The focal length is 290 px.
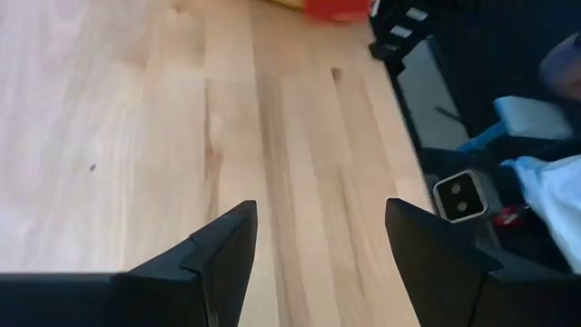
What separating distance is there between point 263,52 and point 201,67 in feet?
0.237

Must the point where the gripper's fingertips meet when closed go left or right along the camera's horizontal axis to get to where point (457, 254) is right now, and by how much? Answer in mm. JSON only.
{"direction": "right", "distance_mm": 27}

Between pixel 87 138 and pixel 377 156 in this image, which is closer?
pixel 87 138

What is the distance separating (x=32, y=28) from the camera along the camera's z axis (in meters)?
0.210

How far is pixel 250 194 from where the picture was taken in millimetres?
223

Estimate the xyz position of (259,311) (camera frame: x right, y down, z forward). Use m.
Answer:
(-0.022, 0.093, 0.188)

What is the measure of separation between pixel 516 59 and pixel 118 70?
2.192 meters

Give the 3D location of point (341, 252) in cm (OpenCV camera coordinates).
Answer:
(3.9, 6.8, 23.3)

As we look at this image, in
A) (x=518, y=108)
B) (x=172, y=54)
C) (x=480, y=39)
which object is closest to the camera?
(x=172, y=54)

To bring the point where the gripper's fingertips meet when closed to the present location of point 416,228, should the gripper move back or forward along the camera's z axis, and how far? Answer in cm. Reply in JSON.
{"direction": "back", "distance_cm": 2.7}

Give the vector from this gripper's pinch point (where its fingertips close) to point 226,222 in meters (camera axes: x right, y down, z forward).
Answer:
(-0.029, -0.003, -0.025)

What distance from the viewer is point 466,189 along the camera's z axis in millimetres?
273

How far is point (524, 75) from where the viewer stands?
5.614 feet

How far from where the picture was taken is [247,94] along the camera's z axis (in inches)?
10.48

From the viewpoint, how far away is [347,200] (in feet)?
0.851

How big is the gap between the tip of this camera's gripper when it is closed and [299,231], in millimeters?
120

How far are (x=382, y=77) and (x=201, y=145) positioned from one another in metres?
0.256

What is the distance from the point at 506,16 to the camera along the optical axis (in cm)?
178.5

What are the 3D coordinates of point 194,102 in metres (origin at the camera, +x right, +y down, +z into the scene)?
(-0.080, -0.053, 0.239)

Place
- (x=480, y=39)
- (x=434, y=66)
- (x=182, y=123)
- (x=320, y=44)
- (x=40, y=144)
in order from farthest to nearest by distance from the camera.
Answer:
(x=434, y=66) → (x=480, y=39) → (x=320, y=44) → (x=182, y=123) → (x=40, y=144)

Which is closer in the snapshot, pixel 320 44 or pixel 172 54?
pixel 172 54

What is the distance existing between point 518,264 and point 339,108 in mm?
264

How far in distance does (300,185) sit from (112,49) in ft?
0.607

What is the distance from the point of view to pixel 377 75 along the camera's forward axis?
0.371 m

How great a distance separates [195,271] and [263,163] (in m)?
0.183

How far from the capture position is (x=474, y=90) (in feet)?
6.417

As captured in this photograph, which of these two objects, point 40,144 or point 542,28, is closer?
point 40,144
